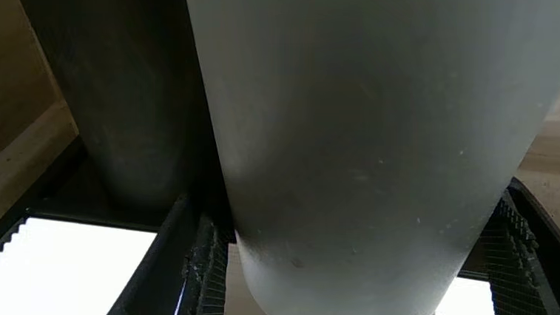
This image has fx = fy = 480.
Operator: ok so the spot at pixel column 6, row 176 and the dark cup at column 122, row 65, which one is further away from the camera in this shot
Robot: The spot at pixel column 6, row 176.
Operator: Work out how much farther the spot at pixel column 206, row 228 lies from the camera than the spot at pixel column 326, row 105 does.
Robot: About 39 mm.
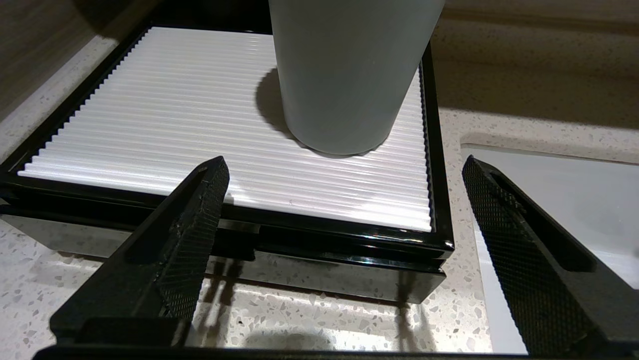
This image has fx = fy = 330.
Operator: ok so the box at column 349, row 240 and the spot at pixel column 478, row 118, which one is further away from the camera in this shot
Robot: The spot at pixel column 478, row 118.
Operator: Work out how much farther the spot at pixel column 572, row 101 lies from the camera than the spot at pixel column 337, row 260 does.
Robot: About 155 mm.
